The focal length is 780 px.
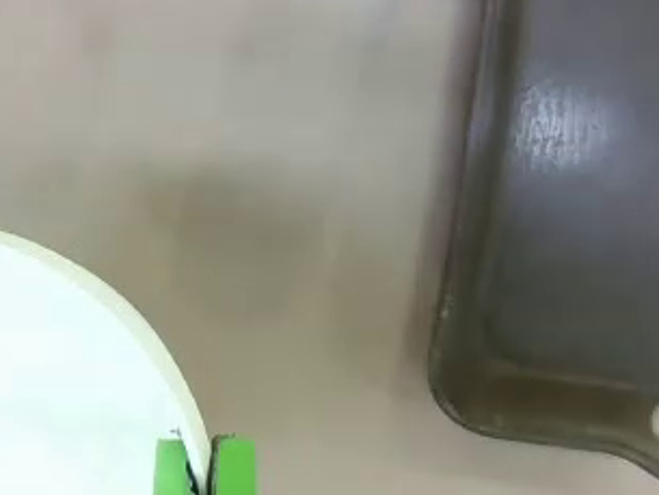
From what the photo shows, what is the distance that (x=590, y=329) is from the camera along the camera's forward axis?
0.994 ft

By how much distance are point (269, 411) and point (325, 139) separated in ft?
0.370

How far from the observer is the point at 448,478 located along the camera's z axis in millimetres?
322

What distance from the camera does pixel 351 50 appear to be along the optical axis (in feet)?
0.929

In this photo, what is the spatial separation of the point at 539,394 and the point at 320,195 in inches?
4.58

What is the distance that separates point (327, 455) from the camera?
0.319m

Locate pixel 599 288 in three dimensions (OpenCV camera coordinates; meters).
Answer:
(0.108, 0.015, 0.299)

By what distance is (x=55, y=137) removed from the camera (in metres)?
0.291

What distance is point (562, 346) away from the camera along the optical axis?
30.5cm

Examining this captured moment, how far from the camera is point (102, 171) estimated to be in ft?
0.965

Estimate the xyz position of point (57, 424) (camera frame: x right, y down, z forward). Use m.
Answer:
(-0.061, 0.040, 0.167)

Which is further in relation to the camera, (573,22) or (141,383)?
(573,22)

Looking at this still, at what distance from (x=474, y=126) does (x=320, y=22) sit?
68mm

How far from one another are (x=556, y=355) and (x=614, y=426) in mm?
38

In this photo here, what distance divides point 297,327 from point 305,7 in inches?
4.83

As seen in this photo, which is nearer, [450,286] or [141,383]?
[141,383]

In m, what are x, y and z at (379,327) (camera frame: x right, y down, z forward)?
(0.020, 0.031, 0.307)

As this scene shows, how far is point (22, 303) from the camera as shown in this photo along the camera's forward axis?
0.153 metres

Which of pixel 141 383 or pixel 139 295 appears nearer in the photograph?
pixel 141 383

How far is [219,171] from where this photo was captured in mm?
294

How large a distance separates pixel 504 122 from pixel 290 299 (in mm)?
106
